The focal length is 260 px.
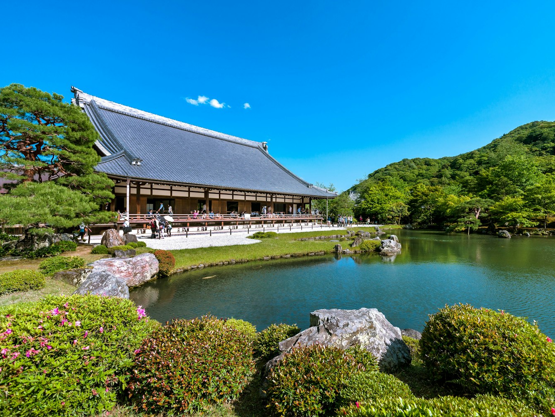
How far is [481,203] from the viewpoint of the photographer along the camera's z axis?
3364 centimetres

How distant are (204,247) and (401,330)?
38.5 feet

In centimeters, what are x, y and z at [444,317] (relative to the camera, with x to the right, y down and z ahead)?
(250, 163, 374)

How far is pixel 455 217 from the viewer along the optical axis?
36712mm

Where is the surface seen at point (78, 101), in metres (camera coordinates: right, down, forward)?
(-17.27, -9.32, 23.70)

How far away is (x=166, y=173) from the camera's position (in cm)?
2087

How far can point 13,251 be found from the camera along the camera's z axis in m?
10.4

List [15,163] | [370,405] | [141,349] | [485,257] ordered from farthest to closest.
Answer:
[485,257] → [15,163] → [141,349] → [370,405]

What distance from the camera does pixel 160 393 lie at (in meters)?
3.21

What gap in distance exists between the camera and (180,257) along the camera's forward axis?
1329 centimetres

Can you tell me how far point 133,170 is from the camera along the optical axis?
61.0ft

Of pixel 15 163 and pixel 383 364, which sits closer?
pixel 383 364

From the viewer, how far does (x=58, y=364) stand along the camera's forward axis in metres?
2.80

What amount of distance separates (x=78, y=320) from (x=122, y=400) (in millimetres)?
1359

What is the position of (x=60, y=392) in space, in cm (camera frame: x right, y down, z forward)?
(-224, 191, 283)

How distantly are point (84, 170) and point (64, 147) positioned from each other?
1.12m

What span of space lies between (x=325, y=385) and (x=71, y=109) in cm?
1413

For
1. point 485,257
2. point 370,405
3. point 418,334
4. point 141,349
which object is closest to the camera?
point 370,405

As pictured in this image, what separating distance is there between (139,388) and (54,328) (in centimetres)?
126

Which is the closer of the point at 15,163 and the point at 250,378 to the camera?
the point at 250,378

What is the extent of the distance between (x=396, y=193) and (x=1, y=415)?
5164cm

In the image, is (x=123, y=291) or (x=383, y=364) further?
(x=123, y=291)

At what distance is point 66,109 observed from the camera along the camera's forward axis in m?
11.5
